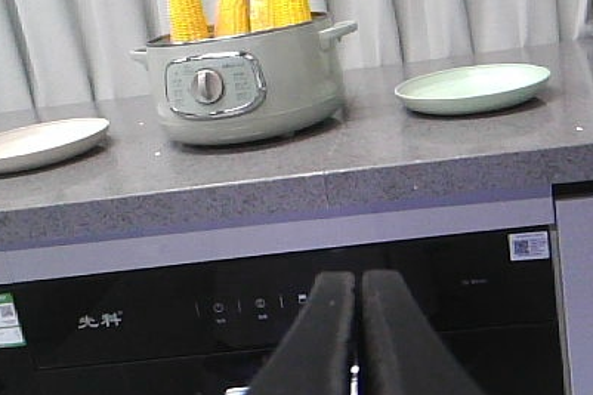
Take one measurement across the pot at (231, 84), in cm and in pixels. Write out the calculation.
True size ~ 23.6 cm
Edge pixels: (153, 96), (340, 69)
Apparent size = sqrt((340 - 153)**2 + (96 - 69)**2) = 189 px
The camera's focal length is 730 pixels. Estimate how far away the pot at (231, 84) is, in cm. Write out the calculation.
Depth = focal length * true size / apparent size = 730 * 23.6 / 189 = 91.2 cm
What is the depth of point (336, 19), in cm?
136.2
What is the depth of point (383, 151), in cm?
79.5
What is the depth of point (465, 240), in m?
0.77
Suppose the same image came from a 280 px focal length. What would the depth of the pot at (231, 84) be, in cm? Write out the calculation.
Depth = focal length * true size / apparent size = 280 * 23.6 / 189 = 35.0 cm
